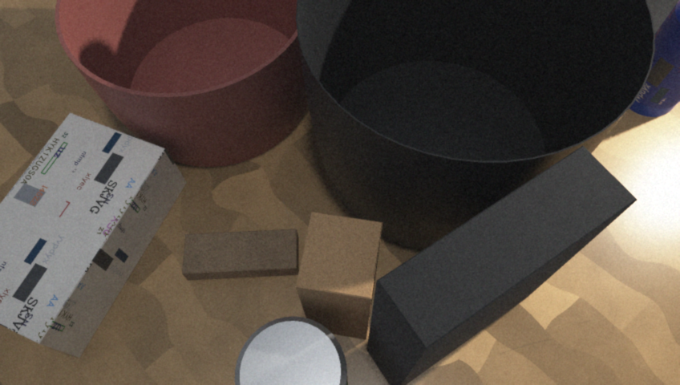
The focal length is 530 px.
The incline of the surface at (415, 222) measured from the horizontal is 86°.
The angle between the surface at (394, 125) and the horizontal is 0°.
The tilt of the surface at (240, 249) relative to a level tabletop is 0°.
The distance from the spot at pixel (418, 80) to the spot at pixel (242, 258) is 27.2 centimetres.
